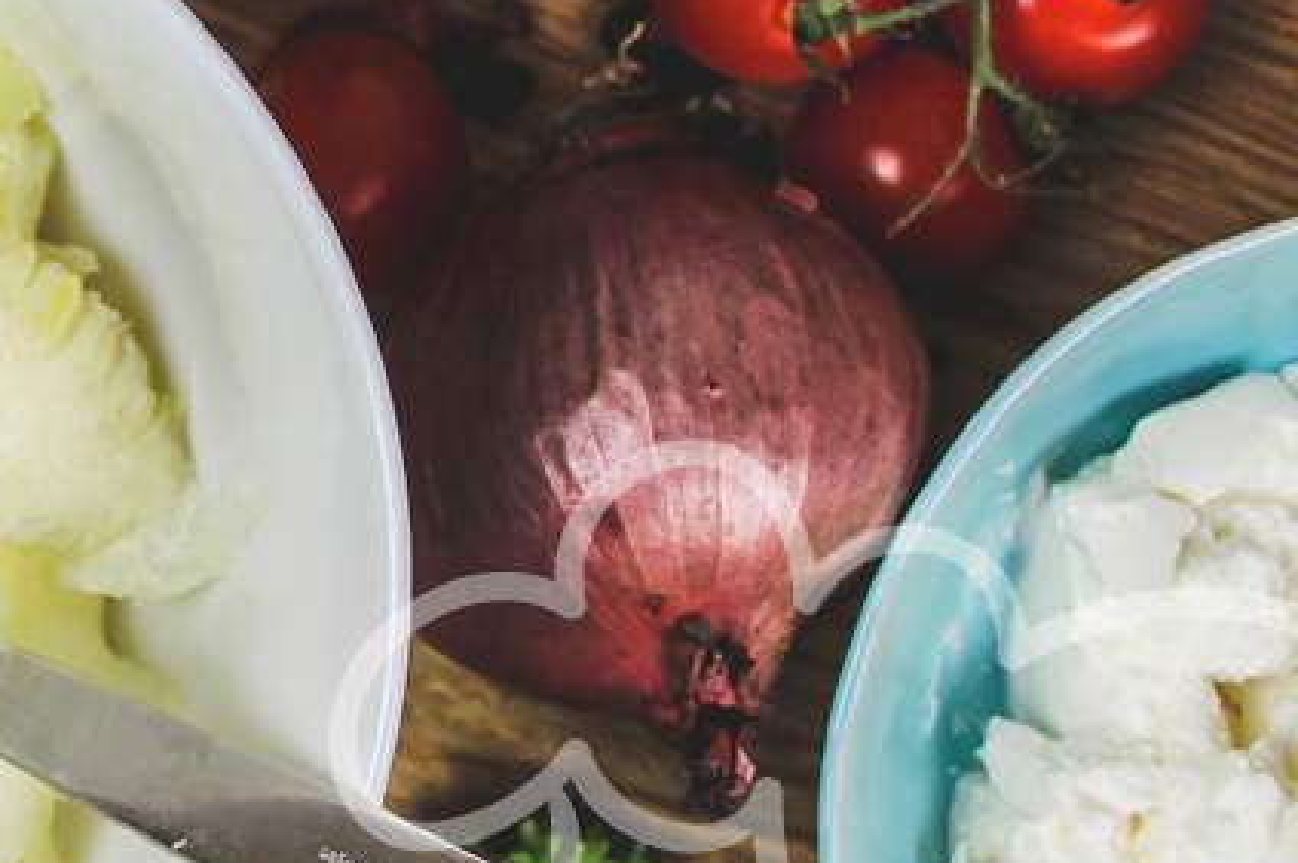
the spot at pixel (1278, 567) distance from viewpoint (inches): 19.7
camera range to the red onion at (613, 408) (inches): 20.2
the spot at pixel (1198, 19) distance from viewpoint (inches): 20.7
the spot at pixel (203, 595) depth (inches): 20.3
range the red onion at (613, 408) to the spot at pixel (500, 417) (inches): 0.5
